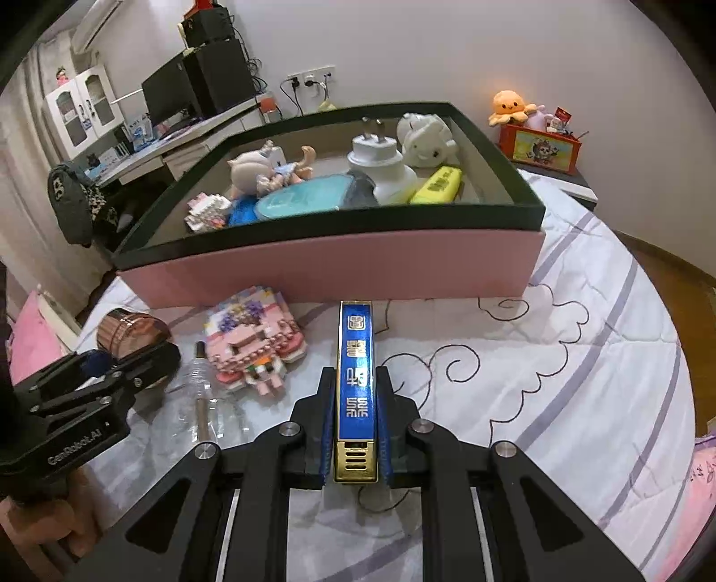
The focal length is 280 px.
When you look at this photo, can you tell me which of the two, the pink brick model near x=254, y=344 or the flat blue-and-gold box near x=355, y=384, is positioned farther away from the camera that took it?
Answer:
pink brick model
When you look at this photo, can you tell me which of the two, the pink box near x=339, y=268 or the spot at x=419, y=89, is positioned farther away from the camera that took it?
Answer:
spot at x=419, y=89
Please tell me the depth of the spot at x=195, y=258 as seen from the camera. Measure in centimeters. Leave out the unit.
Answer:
14.0
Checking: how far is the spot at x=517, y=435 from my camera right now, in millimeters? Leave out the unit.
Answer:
97
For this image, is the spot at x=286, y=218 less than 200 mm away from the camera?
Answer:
Yes
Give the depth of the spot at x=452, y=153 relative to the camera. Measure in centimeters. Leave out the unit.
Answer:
22.3
